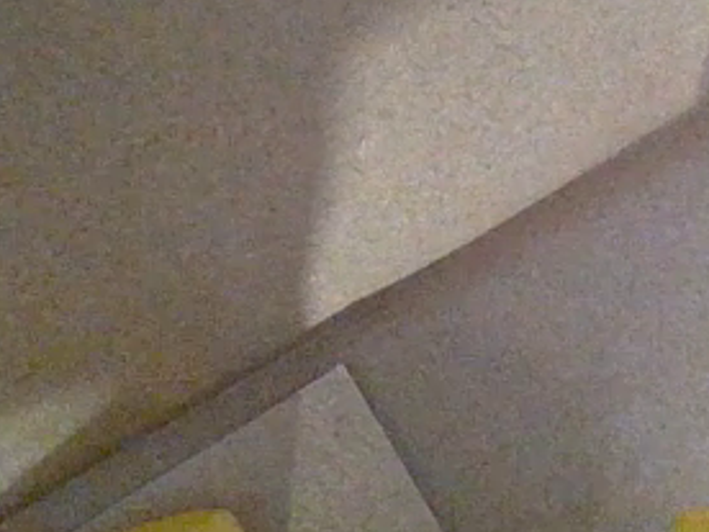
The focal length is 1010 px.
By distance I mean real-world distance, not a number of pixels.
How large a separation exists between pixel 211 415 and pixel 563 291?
3.7cm

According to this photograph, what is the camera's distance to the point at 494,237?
103 mm

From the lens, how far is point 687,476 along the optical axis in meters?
0.10

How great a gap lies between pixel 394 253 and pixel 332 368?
0.042 ft

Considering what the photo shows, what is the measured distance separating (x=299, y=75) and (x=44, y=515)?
50mm

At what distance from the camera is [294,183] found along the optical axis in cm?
8.9

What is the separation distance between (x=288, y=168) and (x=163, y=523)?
1.29 inches

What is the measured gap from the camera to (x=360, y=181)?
92 mm

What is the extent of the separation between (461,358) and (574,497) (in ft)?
0.06

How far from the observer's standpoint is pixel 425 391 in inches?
3.96

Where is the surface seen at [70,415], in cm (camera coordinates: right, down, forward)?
(-2.6, 1.3, 9.5)

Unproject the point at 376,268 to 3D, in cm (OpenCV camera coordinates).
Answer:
(0.2, 0.0, 10.1)

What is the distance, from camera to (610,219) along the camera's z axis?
0.10 metres

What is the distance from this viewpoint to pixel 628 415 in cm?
10.3

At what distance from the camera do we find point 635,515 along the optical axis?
0.336 ft

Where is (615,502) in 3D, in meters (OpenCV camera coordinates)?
(0.026, 0.024, 0.102)

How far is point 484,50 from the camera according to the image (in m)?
0.09
